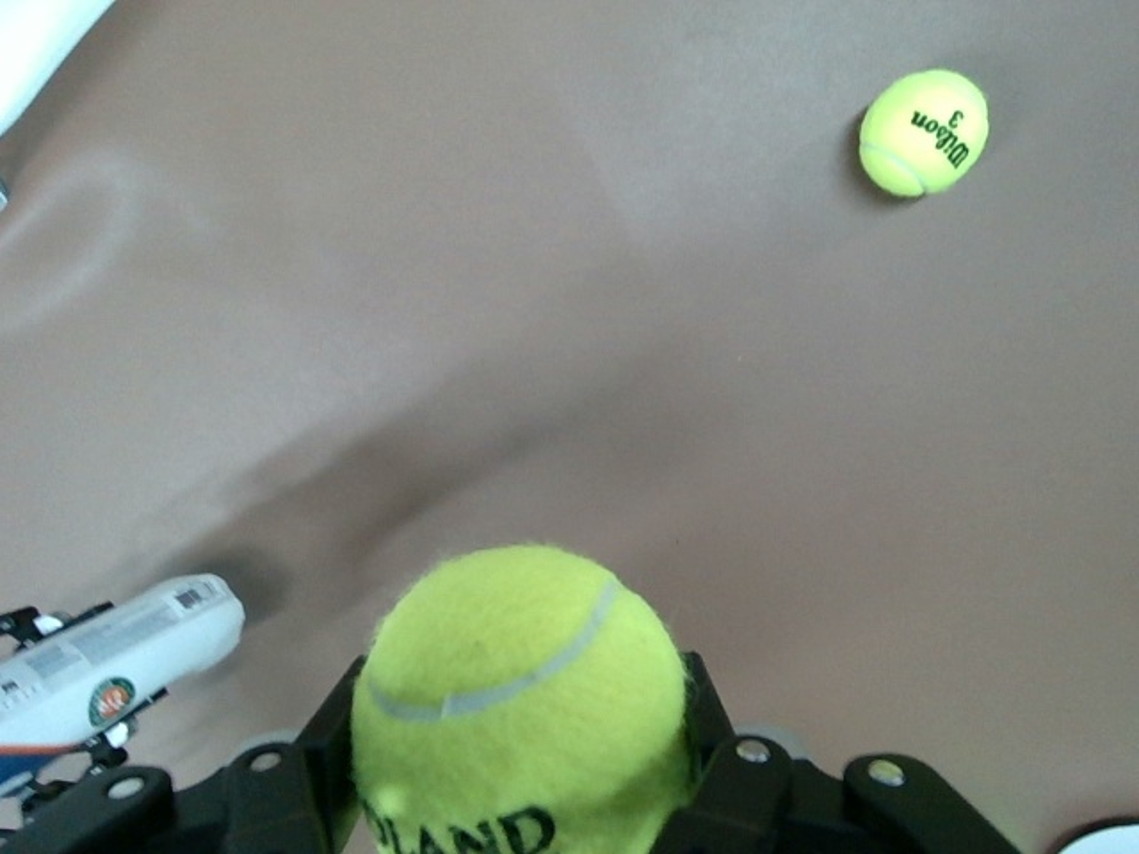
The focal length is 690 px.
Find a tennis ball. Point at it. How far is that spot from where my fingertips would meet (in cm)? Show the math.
Where the fingertips would meet: pixel (528, 680), depth ≈ 16.4 cm
Tennis ball: pixel (520, 698), depth ≈ 10.8 cm
Forward = object depth − fingertip depth = 10.8 − 16.4 = -5.6 cm
Right of the fingertips ≈ 0.2 cm
Down from the fingertips ≈ -1.8 cm
Distance = √(forward² + right² + down²) = √((-5.6)² + 0.2² + (-1.8)²) = 5.9 cm
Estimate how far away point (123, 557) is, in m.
0.644
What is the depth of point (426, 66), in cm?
46.8
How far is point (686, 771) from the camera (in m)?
0.117
